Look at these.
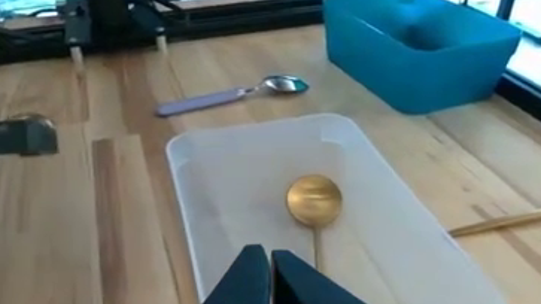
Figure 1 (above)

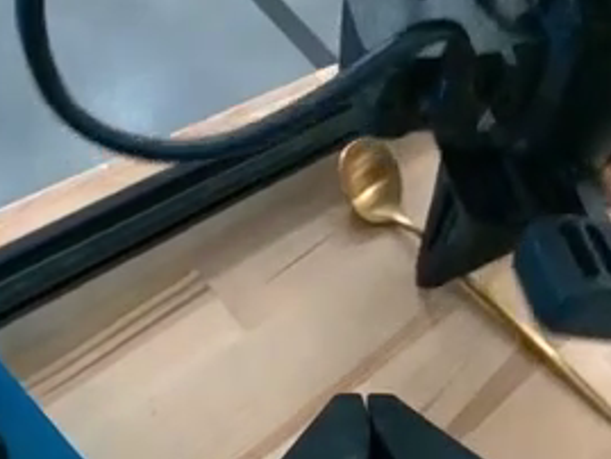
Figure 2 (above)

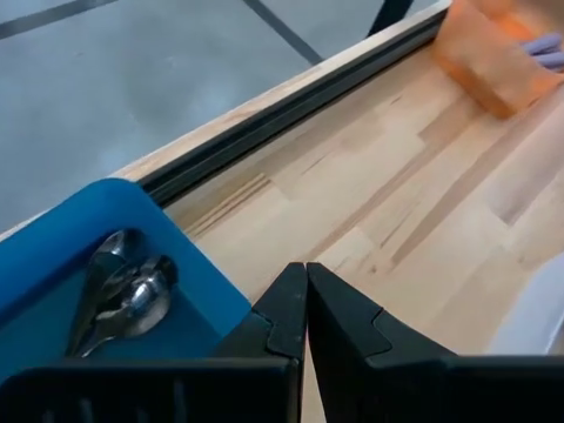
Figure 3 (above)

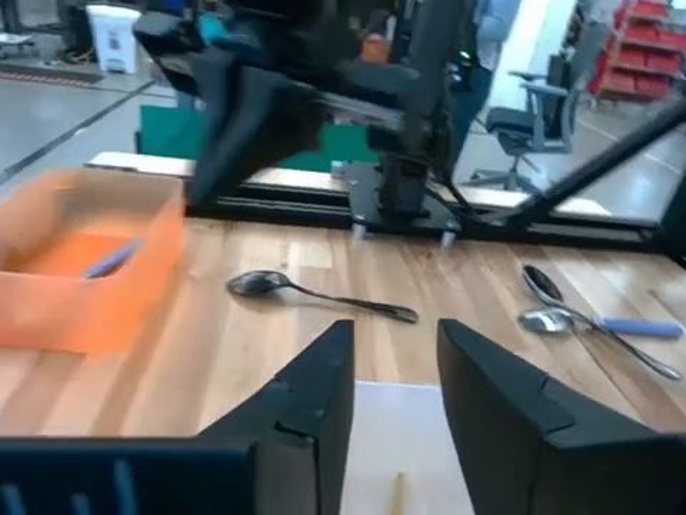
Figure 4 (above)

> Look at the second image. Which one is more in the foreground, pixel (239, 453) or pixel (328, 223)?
pixel (239, 453)
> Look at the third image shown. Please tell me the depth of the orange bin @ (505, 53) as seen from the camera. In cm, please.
Somewhere near 35.1 cm.
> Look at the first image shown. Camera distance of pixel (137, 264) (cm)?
About 30.9 cm from the camera.
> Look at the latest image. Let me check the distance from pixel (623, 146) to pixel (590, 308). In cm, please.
About 20.3 cm apart.
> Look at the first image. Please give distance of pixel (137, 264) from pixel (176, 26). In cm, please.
42.0 cm
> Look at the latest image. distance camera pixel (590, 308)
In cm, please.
Estimated at 46.1 cm.
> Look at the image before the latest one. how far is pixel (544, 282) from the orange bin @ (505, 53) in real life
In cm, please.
I'd say 20.8 cm.
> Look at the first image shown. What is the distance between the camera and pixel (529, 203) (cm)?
It's 37.3 cm away.
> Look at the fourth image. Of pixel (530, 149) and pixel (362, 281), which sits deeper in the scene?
Pixel (530, 149).
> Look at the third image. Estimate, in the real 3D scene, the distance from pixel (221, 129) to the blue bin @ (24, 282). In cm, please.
It's about 16.8 cm.
